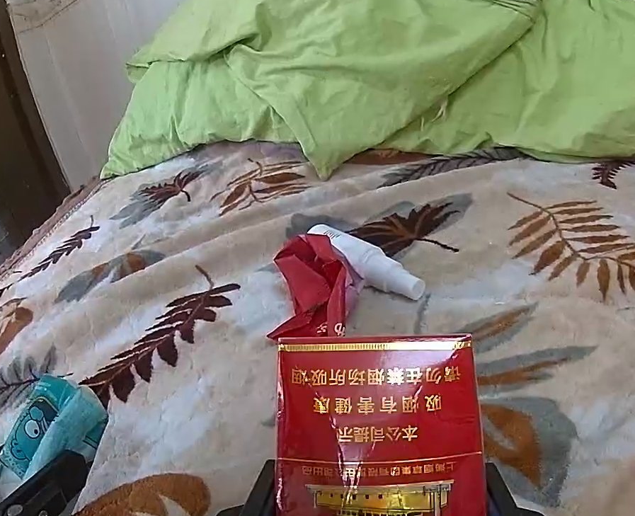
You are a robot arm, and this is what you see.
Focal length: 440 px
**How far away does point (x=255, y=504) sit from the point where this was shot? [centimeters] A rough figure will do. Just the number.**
9

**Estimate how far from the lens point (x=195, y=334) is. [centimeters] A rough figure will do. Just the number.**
29

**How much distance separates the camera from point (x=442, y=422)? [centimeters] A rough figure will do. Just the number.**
10

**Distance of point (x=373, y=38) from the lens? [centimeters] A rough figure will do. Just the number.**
47

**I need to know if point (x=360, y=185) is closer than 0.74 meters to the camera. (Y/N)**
Y

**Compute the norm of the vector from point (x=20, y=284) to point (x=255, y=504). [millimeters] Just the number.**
556

